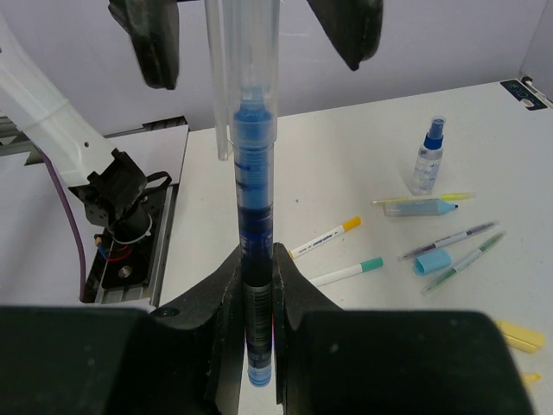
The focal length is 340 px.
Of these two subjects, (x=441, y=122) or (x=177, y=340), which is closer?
(x=177, y=340)

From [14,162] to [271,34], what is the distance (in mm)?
910

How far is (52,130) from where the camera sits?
382mm

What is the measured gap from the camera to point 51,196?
65.1cm

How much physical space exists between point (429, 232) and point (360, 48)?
45.6 centimetres

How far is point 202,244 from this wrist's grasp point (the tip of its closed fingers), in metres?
0.390

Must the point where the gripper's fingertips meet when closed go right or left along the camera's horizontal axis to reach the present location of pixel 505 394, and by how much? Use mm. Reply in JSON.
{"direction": "right", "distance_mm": 26}

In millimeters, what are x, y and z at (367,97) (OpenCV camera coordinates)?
(202, -256, 750)

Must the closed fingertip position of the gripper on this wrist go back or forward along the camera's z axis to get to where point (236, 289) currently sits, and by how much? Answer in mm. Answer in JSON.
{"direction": "back", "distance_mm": 54}

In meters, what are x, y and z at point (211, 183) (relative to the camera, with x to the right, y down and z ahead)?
(-0.118, -0.052, 0.612)

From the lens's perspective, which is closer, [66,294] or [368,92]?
[66,294]

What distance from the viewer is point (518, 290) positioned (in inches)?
15.95

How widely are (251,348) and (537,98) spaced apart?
775 mm

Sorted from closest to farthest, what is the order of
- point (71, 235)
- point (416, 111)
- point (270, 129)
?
point (270, 129) < point (71, 235) < point (416, 111)

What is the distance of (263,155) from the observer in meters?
0.076

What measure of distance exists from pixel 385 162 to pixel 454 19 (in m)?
0.326

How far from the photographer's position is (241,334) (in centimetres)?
10.6

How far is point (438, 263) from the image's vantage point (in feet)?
1.409

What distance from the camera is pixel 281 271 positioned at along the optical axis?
4.21 inches

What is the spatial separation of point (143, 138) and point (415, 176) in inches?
21.92

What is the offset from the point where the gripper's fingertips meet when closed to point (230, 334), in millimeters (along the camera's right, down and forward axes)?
(-5, 13, -67)

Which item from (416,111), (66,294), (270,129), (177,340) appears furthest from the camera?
(416,111)

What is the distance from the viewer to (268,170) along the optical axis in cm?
7.9

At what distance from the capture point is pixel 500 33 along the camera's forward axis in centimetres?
66.5

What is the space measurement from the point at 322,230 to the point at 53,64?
24.02 inches

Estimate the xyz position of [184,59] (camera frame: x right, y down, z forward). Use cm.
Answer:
(-18.1, -30.1, 66.0)

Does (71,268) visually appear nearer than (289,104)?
Yes
